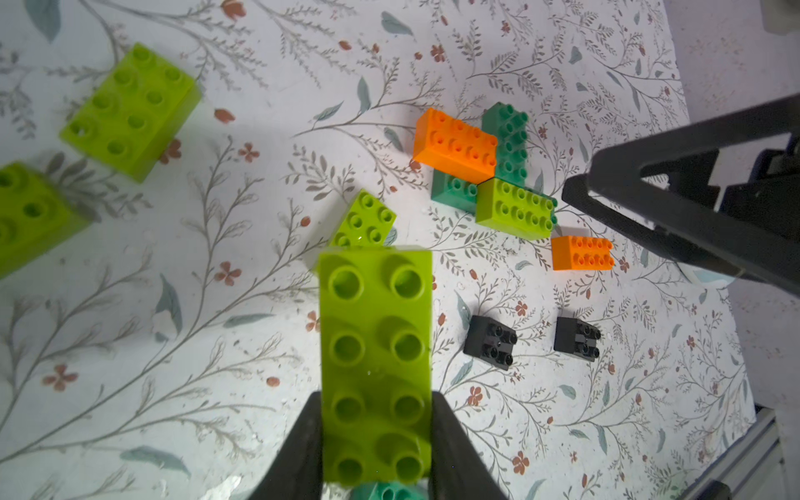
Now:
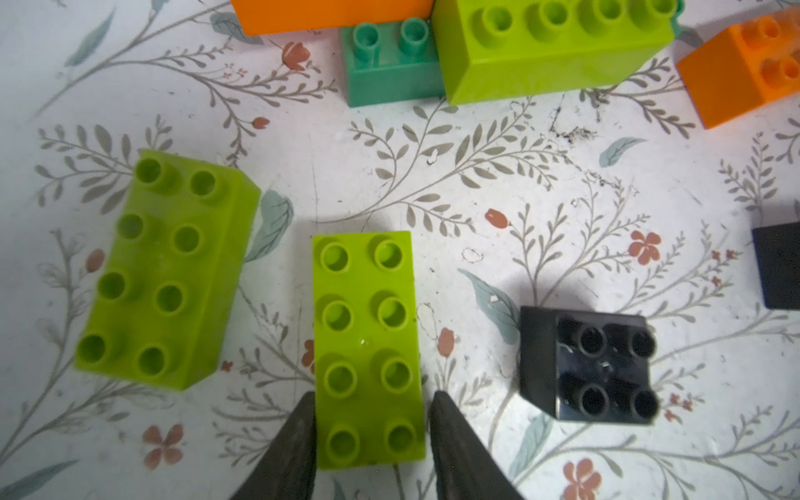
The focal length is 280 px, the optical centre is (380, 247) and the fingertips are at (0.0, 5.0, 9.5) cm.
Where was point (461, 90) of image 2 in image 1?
[483, 222]
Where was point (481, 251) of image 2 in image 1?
[464, 286]
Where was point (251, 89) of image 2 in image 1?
[393, 171]
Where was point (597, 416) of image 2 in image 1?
[493, 359]
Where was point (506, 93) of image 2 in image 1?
[494, 227]
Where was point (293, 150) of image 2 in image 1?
[403, 208]
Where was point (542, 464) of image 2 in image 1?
[463, 384]
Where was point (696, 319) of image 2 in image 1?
[530, 345]
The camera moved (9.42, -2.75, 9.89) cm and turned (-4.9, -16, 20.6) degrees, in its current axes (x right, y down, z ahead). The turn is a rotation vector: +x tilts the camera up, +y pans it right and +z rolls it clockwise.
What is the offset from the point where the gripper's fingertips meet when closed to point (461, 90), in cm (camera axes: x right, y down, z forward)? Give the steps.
Match in image 1: (483, 222)
Lens distortion: small
Without the rotation = (483, 222) rotated by (4.9, 16, -20.6) degrees = (562, 136)
Parallax in x = 562 − 461 = 101 px
Pixels from centre = 562 − 380 = 182 px
Depth = (focal length × move right − pixels from centre × move ahead) ÷ parallax = (280 × 9.42 − 182 × 9.89) ÷ 101 = (2637.6 − 1799.98) ÷ 101 = 837.62 ÷ 101 = 8.3 cm
Right of the camera ≈ 2.4 cm
Down from the camera ≈ -4.4 cm
From the fingertips = (right, down, depth) − fingertips = (2.4, -4.4, 8.3) − (0.0, 5.0, 9.5) = (2.4, -9.4, -1.2) cm
Between the fingers? no
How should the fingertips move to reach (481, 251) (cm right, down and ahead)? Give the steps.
Match in image 1: (464, 286)
Lens distortion: small
Without the rotation = (464, 286) rotated by (4.9, 16, -20.6) degrees = (563, 214)
Parallax in x = 563 − 481 = 82 px
Pixels from centre = 563 − 380 = 183 px
Depth = (focal length × move right − pixels from centre × move ahead) ÷ parallax = (280 × 9.42 − 183 × 9.89) ÷ 82 = (2637.6 − 1809.87) ÷ 82 = 827.73 ÷ 82 = 10.1 cm
Right of the camera = (x − centre x) × depth ÷ focal length = (481 − 380) × 10.1 ÷ 280 = 3.6 cm
Down from the camera = (y − centre y) × depth ÷ focal length = (251 − 247) × 10.1 ÷ 280 = 0.1 cm
From the fingertips = (right, down, depth) − fingertips = (3.6, 0.1, 10.1) − (0.0, 5.0, 9.5) = (3.6, -4.9, 0.6) cm
Between the fingers? no
